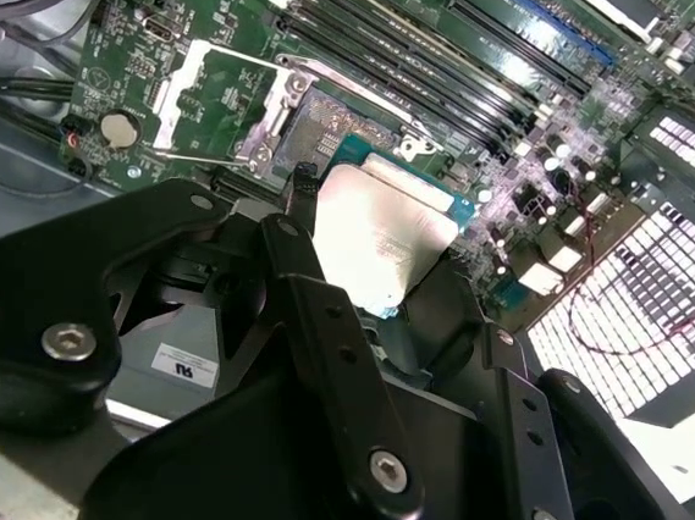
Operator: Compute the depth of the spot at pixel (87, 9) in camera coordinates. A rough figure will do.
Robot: ~25cm
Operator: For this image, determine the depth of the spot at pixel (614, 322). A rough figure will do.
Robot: ~26cm
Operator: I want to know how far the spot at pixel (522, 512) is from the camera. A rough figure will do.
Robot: ~7cm
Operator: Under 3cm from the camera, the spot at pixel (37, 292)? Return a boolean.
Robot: False
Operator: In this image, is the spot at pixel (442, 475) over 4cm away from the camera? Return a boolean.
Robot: True
